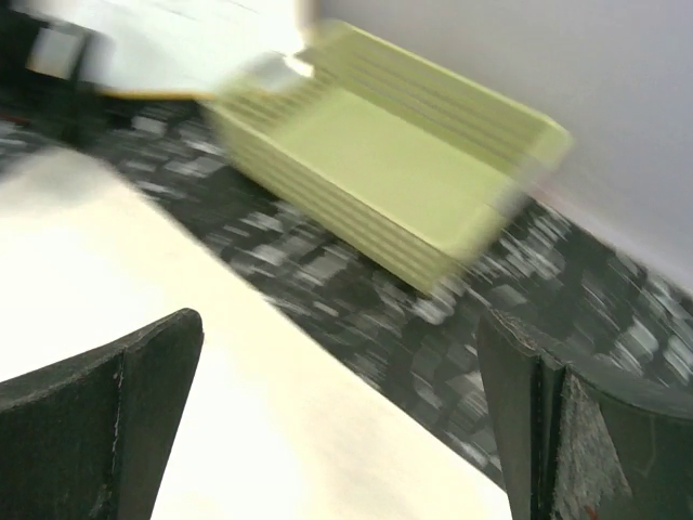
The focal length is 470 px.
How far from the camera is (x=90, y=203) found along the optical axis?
1.596 ft

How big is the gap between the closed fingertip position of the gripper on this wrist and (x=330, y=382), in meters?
0.244

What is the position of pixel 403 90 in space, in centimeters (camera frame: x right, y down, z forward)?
(6.7, -19.8, 54.7)

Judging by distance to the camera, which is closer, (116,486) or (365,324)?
(116,486)

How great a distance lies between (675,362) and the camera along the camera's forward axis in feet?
1.292

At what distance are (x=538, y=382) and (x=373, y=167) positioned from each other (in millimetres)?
445

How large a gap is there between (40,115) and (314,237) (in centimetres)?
27.5

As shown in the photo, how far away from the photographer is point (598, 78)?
1.369 feet

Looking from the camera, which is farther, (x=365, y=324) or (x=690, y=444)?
(x=365, y=324)

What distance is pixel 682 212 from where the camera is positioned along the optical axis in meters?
0.424

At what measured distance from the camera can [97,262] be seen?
0.444 meters

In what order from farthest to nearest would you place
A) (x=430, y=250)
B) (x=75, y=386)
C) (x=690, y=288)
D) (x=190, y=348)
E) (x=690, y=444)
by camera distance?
(x=690, y=288), (x=430, y=250), (x=190, y=348), (x=75, y=386), (x=690, y=444)

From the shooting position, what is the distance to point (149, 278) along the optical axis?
0.434 metres

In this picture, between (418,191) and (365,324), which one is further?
(418,191)

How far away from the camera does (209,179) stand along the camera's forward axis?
0.510 meters

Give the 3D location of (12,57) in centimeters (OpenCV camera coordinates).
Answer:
(-29.0, -17.5, 41.6)

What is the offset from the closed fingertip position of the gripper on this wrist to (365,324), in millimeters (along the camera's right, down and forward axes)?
(20, 38, 262)

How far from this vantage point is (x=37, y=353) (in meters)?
0.389

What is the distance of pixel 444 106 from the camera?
20.57 inches

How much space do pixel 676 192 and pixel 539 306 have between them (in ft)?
0.537

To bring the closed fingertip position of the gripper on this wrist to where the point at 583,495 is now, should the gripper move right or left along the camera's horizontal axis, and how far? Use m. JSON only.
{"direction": "right", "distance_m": 0.044}

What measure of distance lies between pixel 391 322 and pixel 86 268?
0.285 m

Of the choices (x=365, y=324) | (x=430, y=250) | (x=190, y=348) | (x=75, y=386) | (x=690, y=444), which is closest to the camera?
(x=690, y=444)

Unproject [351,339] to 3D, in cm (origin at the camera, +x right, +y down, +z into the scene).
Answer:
(0.4, 6.8, 40.2)

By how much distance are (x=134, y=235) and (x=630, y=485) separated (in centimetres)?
47.1

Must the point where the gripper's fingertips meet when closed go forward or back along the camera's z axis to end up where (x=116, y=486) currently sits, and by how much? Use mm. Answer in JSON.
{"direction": "back", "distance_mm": 52}

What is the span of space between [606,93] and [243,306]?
38.1 cm
